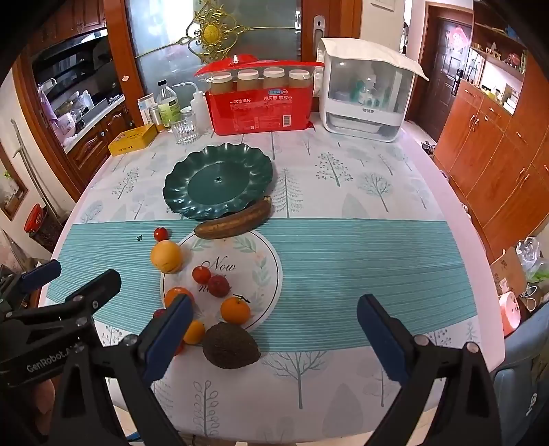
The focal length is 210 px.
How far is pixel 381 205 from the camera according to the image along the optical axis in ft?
1.301

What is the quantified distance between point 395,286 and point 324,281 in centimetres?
12.5

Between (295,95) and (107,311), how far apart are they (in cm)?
64.7

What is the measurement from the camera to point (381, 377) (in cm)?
22.1

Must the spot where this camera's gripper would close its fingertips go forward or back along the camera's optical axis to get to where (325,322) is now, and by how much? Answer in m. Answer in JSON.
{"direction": "forward", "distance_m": 0.147}

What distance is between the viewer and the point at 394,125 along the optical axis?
47.6cm

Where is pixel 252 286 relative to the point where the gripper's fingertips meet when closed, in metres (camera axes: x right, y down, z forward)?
(-0.036, 0.040, 0.180)

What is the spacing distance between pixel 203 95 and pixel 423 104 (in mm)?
3293

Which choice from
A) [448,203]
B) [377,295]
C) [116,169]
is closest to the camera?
[377,295]

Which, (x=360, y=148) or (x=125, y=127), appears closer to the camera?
(x=360, y=148)

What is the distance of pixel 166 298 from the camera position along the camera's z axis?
26.5 cm

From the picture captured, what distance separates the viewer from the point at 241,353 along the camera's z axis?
21.4 centimetres

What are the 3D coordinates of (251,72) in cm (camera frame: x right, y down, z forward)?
(-6.1, -41.5, 41.1)

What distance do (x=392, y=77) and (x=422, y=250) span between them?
45.5 cm

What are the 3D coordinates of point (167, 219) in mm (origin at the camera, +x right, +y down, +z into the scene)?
(-218, -34, 386)

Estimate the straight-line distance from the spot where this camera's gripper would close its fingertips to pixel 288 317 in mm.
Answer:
173

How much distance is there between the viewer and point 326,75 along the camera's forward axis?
422 mm

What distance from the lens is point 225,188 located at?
420mm

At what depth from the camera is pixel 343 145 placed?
52.3cm

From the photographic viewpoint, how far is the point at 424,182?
0.445m

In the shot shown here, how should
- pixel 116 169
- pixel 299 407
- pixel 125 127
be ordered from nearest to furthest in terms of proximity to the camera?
pixel 299 407
pixel 116 169
pixel 125 127

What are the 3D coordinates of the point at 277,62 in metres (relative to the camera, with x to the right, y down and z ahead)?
(0.004, -0.436, 0.394)

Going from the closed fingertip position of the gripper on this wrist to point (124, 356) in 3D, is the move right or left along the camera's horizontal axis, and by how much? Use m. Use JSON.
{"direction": "left", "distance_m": 0.059}

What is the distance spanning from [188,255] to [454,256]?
53.0cm

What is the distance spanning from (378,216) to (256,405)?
38.9 cm

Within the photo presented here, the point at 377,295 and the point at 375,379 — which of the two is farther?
the point at 377,295

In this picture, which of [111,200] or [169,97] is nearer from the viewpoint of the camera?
[111,200]
